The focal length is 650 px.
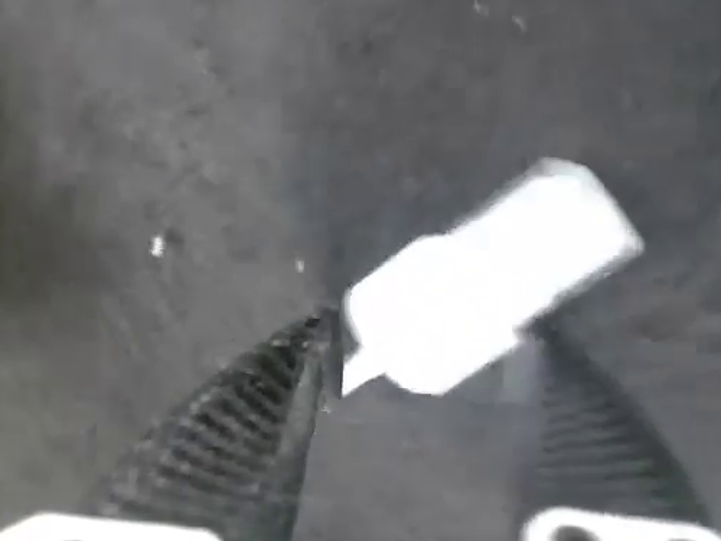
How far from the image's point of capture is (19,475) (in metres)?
0.164

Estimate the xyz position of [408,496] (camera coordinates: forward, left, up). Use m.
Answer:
(0.160, -0.012, -0.054)

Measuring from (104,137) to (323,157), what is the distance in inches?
1.51

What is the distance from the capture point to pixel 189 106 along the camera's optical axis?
0.112 meters

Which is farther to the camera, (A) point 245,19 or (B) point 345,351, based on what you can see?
(B) point 345,351

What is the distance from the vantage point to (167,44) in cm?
10.7

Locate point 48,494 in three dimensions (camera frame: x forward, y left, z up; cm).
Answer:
(16.8, 7.7, -5.5)

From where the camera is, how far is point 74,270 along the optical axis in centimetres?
13.1

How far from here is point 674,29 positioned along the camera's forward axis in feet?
0.326

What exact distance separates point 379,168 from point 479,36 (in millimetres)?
28

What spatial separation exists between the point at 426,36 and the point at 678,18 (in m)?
0.039

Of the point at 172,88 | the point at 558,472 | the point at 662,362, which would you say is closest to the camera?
the point at 558,472

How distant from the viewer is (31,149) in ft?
0.388

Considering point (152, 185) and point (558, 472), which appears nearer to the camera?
point (558, 472)

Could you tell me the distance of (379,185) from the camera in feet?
0.385

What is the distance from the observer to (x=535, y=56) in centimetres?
10.3

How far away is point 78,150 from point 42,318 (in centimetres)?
4.0

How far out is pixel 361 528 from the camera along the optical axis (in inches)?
6.61

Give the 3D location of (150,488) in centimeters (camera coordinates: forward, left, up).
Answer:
(8.7, 2.7, -2.8)

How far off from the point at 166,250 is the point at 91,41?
1.56 inches

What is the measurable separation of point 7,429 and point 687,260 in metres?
0.151

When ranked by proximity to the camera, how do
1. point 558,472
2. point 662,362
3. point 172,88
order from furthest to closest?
point 662,362 → point 172,88 → point 558,472

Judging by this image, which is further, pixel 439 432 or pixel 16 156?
pixel 439 432
